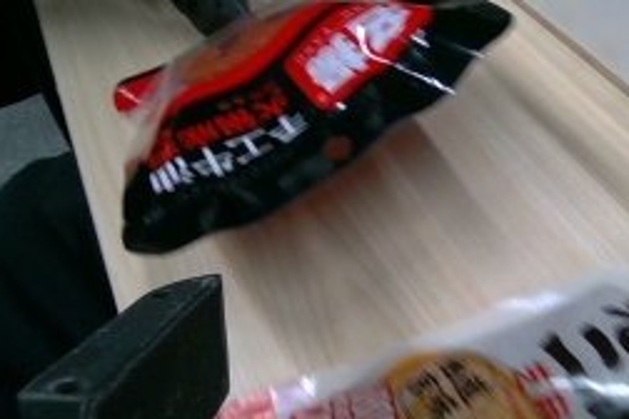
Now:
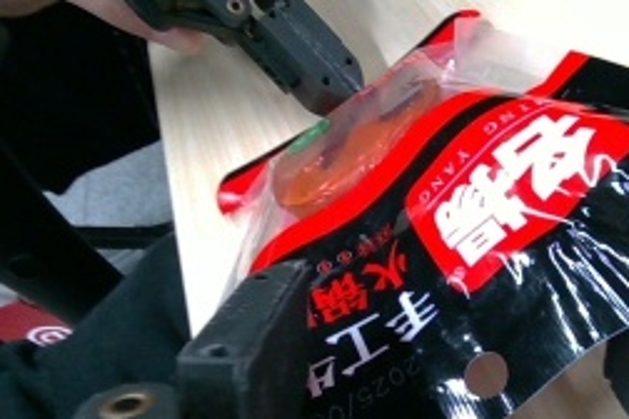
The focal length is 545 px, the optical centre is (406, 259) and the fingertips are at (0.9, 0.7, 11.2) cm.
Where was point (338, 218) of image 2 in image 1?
[233, 80]
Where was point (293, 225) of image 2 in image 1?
[197, 88]
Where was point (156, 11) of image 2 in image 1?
out of view
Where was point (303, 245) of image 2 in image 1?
[206, 98]
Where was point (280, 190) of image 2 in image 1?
[185, 76]
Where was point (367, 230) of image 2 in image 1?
[255, 84]
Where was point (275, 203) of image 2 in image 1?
[177, 83]
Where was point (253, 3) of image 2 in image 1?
out of view
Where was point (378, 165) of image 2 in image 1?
[264, 46]
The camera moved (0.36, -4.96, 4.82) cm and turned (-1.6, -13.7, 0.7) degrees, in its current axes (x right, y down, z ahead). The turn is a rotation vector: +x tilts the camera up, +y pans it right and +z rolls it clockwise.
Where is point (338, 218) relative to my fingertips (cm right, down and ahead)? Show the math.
Same point in image 1: (233, 80)
Lens distortion: small
With the camera's turn undone = (233, 80) rotated by (1.6, 13.7, -0.7) degrees = (366, 73)
Disparity in y = 73 − 218 = -145 px
Pixels from centre = 73 − 259 = -186 px
Depth = (focal length × move down − pixels from centre × move ahead) ÷ disparity = (545 × (-4.96) − (-186) × 4.82) ÷ (-145) = (-2703.2 − (-896.52)) ÷ (-145) = -1806.68 ÷ (-145) = 12.5 cm
Right of the camera = (x − centre x) × depth ÷ focal length = (338 − 406) × 12.5 ÷ 545 = -1.6 cm
Down from the camera = (y − centre y) × depth ÷ focal length = (218 − 259) × 12.5 ÷ 545 = -0.9 cm
From the fingertips = (right, down, depth) − fingertips = (-1.6, -0.9, 12.5) − (0.9, 0.7, 11.2) = (-2.5, -1.6, 1.3) cm
Between the fingers? no
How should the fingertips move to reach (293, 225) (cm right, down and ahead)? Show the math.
Same point in image 1: (197, 88)
Lens distortion: small
With the camera's turn undone = (197, 88) rotated by (1.6, 13.7, -0.7) degrees = (333, 83)
Disparity in y = 83 − 225 = -142 px
Pixels from centre = 83 − 259 = -176 px
Depth = (focal length × move down − pixels from centre × move ahead) ÷ disparity = (545 × (-4.96) − (-176) × 4.82) ÷ (-142) = (-2703.2 − (-848.32)) ÷ (-142) = -1854.88 ÷ (-142) = 13.1 cm
Right of the camera = (x − centre x) × depth ÷ focal length = (293 − 406) × 13.1 ÷ 545 = -2.7 cm
Down from the camera = (y − centre y) × depth ÷ focal length = (225 − 259) × 13.1 ÷ 545 = -0.8 cm
From the fingertips = (right, down, depth) − fingertips = (-2.7, -0.8, 13.1) − (0.9, 0.7, 11.2) = (-3.6, -1.5, 1.9) cm
Between the fingers? no
